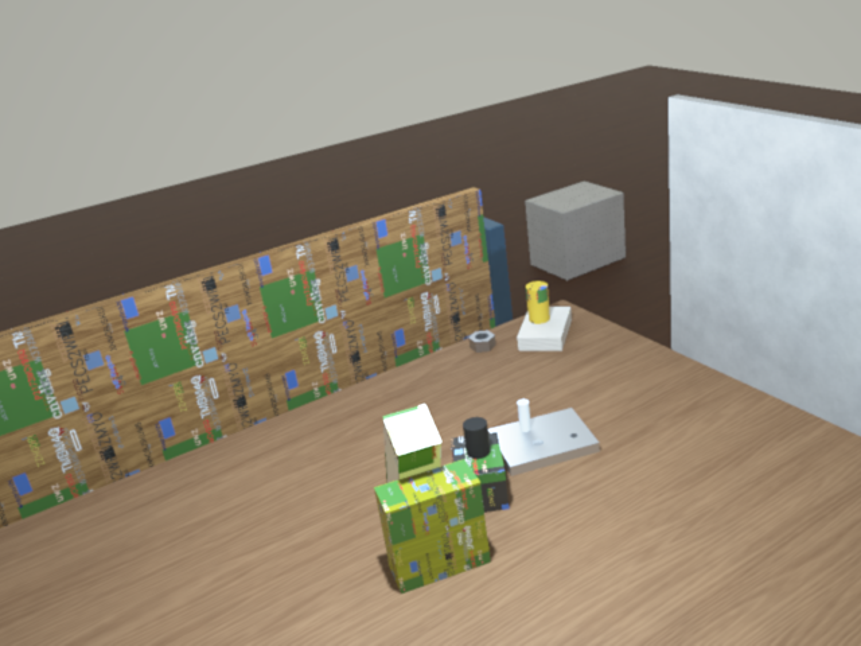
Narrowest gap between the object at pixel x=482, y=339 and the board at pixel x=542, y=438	208 mm
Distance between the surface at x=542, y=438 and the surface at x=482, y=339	261 mm
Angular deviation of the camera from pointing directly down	64°
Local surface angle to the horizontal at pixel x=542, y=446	4°
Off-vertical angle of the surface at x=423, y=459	24°
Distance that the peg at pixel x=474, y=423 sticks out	36 mm
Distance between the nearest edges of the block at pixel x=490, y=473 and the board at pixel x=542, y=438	5 mm
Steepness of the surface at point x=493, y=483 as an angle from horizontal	90°
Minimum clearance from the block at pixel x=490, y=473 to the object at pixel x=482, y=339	280 mm
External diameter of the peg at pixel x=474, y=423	26 mm
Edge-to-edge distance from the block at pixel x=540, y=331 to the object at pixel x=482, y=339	35 mm
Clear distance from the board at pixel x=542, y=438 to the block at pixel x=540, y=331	169 mm
